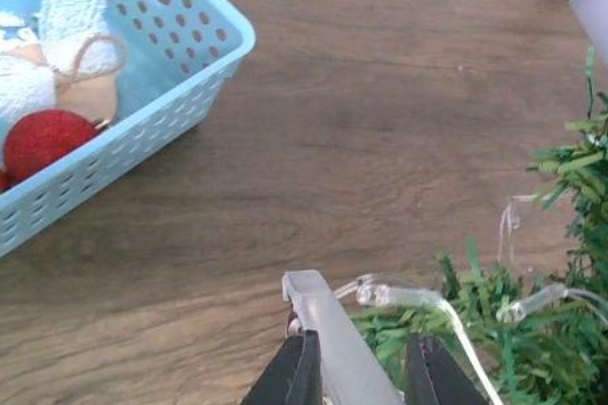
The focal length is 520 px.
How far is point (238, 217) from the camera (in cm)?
34.6
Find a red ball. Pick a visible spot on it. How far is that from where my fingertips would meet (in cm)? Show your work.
Where the fingertips would meet: pixel (364, 367), depth ≈ 9.5 cm
Red ball: pixel (43, 136), depth ≈ 26.1 cm
Forward = object depth - fingertip depth = 26.1 - 9.5 = 16.6 cm
Right of the fingertips ≈ -16.1 cm
Down from the fingertips ≈ -5.5 cm
Straight-line distance = sqrt(forward^2 + right^2 + down^2) = sqrt(16.6^2 + (-16.1)^2 + (-5.5)^2) = 23.8 cm
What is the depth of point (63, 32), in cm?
30.7
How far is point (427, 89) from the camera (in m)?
0.513
